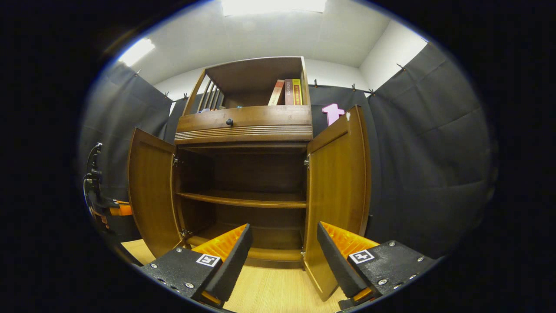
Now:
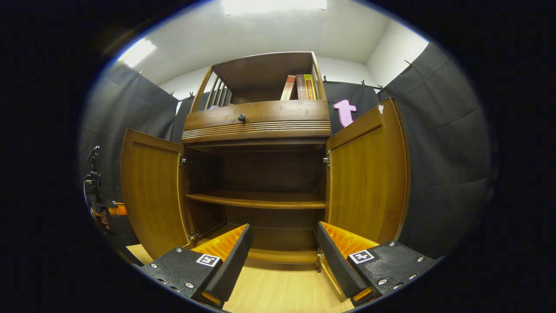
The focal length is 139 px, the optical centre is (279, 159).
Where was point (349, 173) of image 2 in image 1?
[324, 175]
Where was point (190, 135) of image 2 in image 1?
[182, 137]
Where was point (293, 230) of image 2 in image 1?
[280, 229]
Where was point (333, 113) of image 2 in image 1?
[320, 117]
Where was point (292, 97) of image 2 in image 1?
[279, 102]
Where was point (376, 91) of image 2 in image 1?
[366, 95]
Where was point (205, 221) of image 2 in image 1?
[195, 219]
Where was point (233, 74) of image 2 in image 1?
[225, 77]
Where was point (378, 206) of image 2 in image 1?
[344, 205]
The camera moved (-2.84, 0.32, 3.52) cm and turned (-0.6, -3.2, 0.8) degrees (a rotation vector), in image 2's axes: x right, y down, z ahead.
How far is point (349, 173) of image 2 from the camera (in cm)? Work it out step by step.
Same point in image 1: (324, 175)
Lens distortion: too large to triangulate
Estimated depth ≈ 27.6 cm
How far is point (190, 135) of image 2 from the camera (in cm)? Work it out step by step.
Same point in image 1: (182, 137)
Lens distortion: too large to triangulate
Estimated depth ≈ 44.1 cm
